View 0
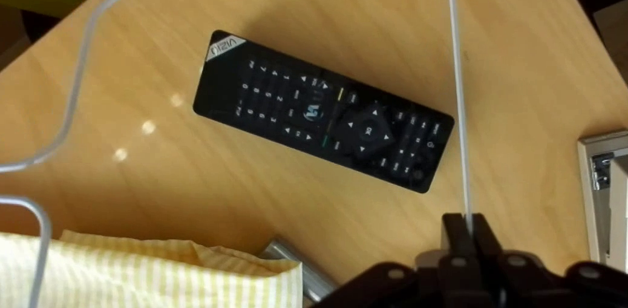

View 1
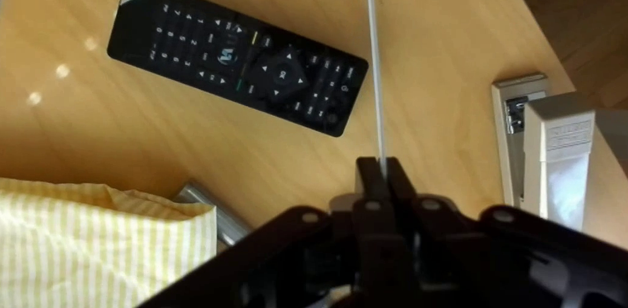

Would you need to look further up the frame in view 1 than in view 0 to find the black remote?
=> yes
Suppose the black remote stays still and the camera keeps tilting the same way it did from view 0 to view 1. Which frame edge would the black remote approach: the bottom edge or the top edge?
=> the top edge
